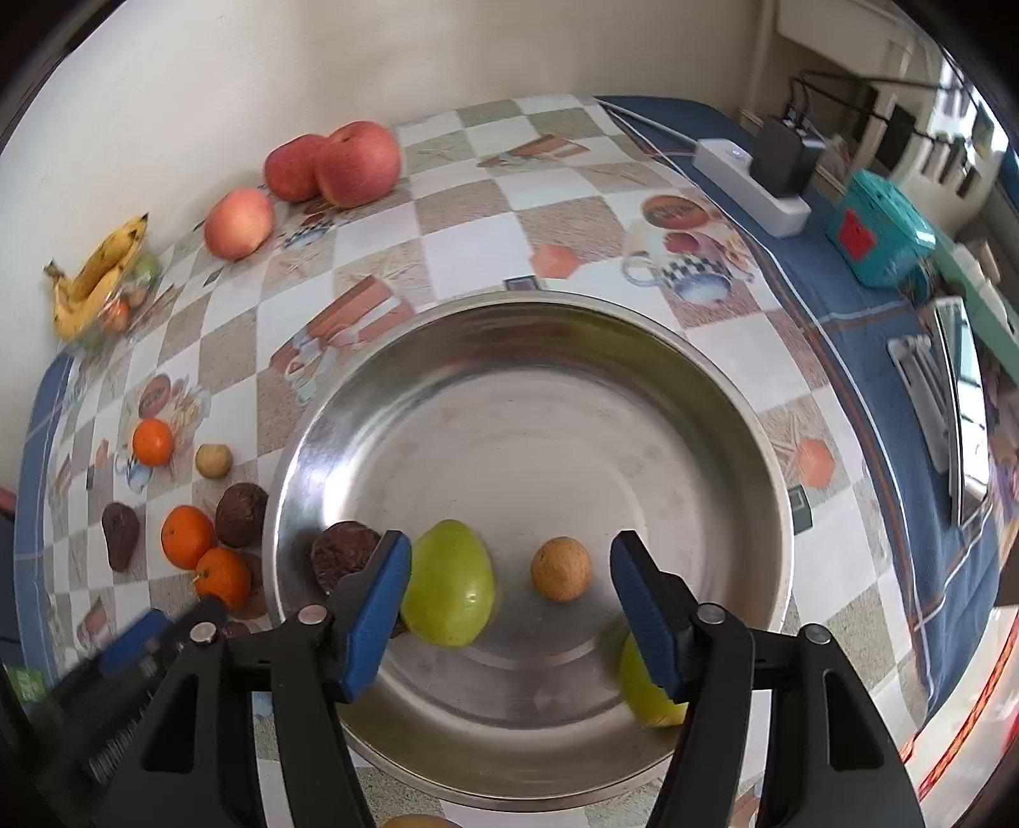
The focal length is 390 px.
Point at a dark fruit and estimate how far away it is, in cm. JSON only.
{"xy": [242, 504], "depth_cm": 16.8}
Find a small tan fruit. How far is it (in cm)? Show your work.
Position in the image: (560, 567)
Endpoints: (530, 569), (591, 569)
Span in pixels = 591 − 530 = 61 px
True span ≈ 2.6 cm
Depth = focal length × true span / span in pixels = 390 × 2.6 / 61 = 16.6 cm
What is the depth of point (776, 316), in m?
0.21
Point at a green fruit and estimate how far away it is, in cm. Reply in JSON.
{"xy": [451, 590], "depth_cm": 14.2}
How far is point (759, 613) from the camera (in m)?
0.13
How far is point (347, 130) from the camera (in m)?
0.24
